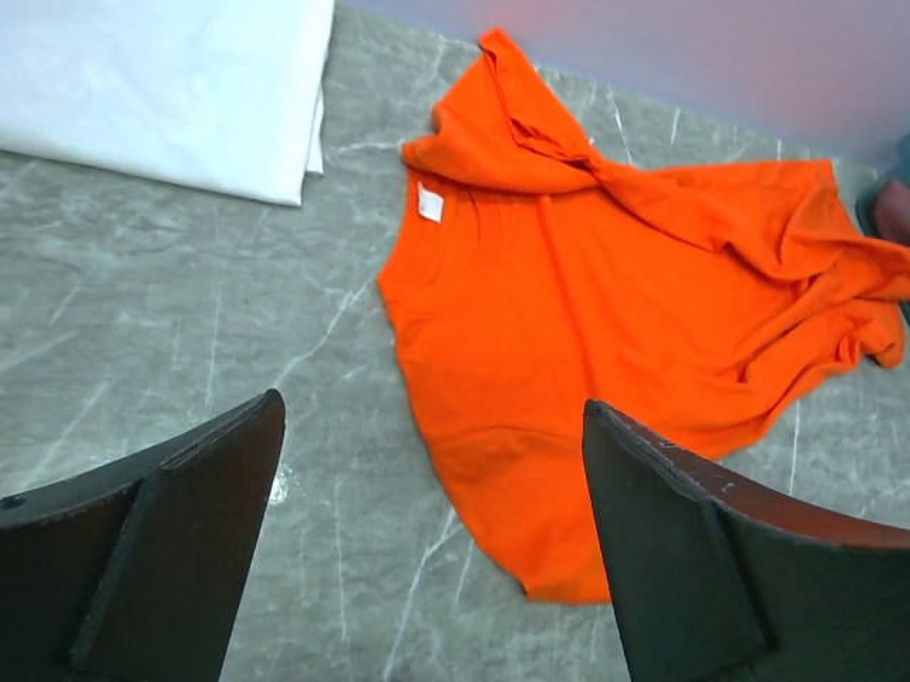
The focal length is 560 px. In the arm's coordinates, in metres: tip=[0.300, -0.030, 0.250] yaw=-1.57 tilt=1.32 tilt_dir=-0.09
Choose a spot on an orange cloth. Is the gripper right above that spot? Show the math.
Orange cloth: at (687, 297)
Where the gripper would land: (323, 517)
Gap right in the image ≈ 0.314 m
Gap up in the image ≈ 0.215 m
Image right, in the arm's axes = (cos(yaw), sin(yaw)) = (cos(-1.57), sin(-1.57)) = (0.001, -1.000)
Image up, in the arm's axes = (-sin(yaw), cos(yaw)) = (1.000, 0.001)
Move = gap right × image right + gap up × image up = 0.314 × (0.001, -1.000) + 0.215 × (1.000, 0.001) = (0.215, -0.314) m
New position = tip + move = (0.300, -0.030) + (0.215, -0.314) = (0.515, -0.344) m
Length of the move = √(0.215² + (-0.314)²) = 0.381 m
Lined up (within 0.02 m)? 0.381 ≥ 0.02, so no
